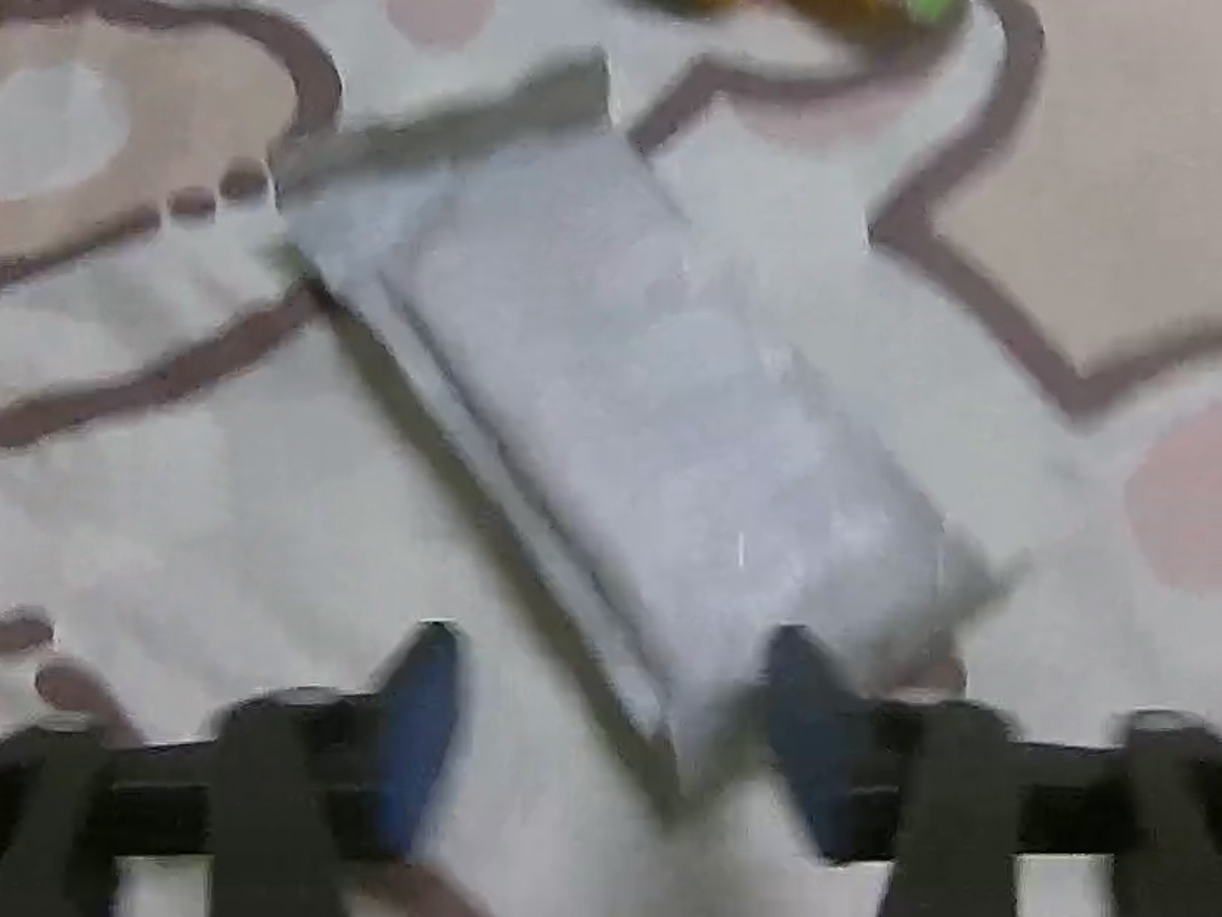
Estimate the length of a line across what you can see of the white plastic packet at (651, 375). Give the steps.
Real span ≈ 6.5 cm
Endpoints: (491, 502), (753, 296)
Apparent span = √((753 - 491)² + (502 - 296)²) = 333 px
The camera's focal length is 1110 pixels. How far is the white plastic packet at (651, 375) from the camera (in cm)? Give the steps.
Distance from the camera = focal length · real span / apparent span = 1110 · 6.5 / 333 = 21.7 cm
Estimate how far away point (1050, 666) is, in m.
0.202
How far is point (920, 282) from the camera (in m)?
0.240
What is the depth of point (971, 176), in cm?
25.5
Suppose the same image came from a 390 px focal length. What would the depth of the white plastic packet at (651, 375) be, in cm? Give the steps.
Distance from the camera = focal length · real span / apparent span = 390 · 6.5 / 333 = 7.6 cm
